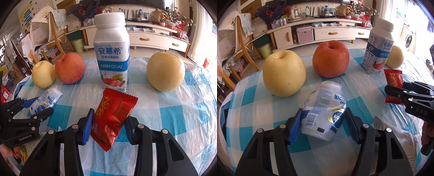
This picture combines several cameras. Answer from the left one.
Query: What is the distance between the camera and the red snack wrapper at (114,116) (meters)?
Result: 0.097
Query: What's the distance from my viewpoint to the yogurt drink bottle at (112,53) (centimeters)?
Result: 10.1
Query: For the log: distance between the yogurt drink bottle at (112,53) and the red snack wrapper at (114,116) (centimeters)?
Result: 7.8
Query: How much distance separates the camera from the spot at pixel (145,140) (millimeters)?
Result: 54
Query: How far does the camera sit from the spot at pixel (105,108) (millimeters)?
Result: 105
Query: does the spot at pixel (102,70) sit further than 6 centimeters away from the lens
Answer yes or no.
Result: yes
